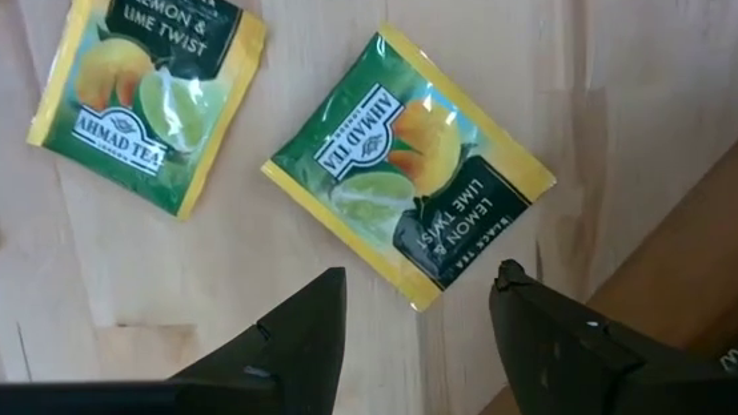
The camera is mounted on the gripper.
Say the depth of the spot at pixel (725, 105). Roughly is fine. Around 13 cm
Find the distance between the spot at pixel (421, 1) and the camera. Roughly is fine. Around 14 cm
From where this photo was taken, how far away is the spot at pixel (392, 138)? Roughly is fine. Around 14 cm
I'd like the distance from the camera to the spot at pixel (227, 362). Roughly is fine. Around 6 cm
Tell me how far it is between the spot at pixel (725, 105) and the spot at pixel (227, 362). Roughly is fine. Around 16 cm
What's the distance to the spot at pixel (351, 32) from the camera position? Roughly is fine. Around 14 cm
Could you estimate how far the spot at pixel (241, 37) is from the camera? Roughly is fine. Around 15 cm
